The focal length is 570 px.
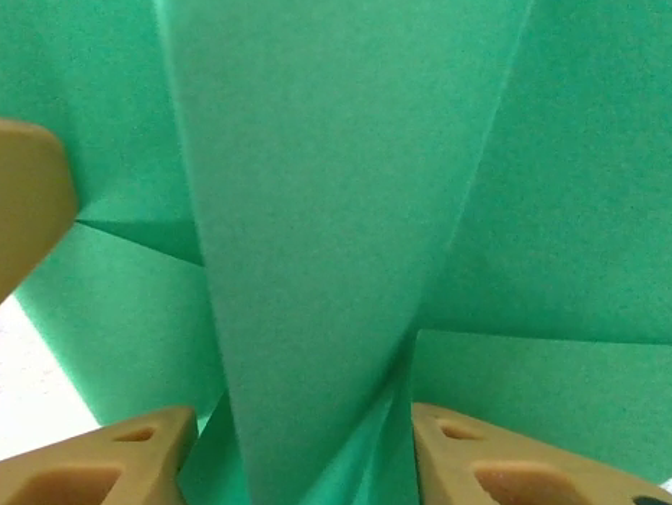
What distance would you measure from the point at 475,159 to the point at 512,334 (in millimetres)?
29

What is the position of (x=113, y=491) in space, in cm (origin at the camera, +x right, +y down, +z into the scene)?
(-2.6, 2.8, 6.5)

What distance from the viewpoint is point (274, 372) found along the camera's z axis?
2.45 inches

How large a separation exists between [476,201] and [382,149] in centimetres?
3.0

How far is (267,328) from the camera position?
58 millimetres

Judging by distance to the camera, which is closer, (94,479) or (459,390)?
(94,479)

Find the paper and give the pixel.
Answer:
[313,172]

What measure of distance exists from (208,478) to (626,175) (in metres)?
0.072

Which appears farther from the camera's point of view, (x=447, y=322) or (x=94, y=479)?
(x=447, y=322)

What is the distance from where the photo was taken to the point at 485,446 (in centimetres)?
7.8

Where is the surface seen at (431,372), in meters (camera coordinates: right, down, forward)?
(0.015, 0.019, 0.094)

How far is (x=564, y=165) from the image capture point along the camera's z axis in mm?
82

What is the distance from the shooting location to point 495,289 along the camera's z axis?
90 mm

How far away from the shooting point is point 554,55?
0.256ft

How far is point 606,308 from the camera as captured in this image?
0.086 metres

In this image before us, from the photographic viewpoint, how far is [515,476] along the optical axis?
0.247ft

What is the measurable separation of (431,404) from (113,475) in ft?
0.160
